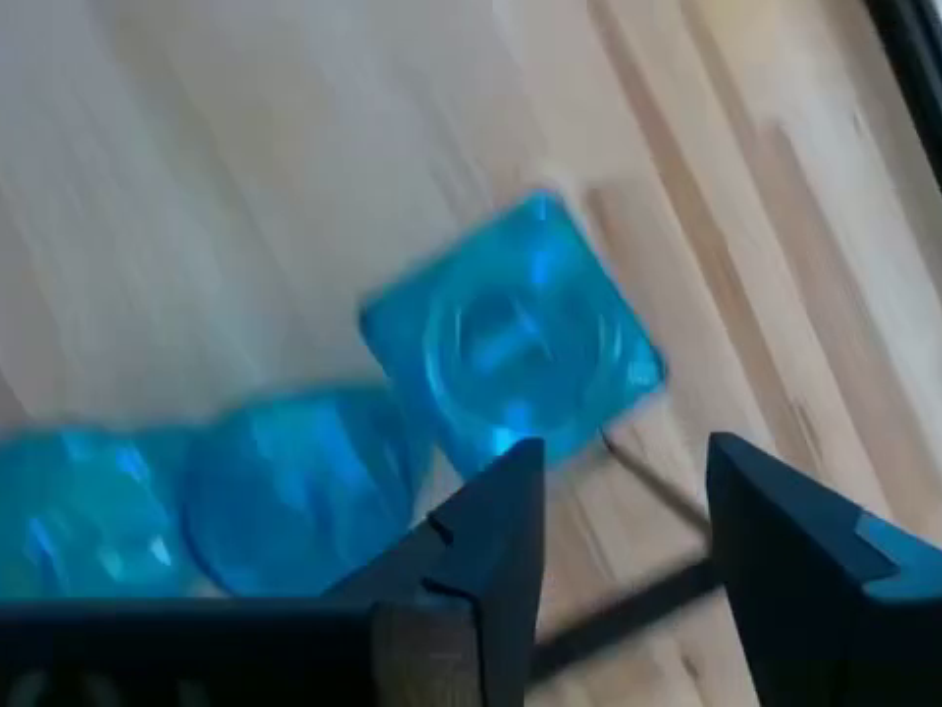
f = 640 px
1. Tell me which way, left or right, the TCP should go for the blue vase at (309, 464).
left
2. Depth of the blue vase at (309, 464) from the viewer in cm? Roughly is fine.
17 centimeters
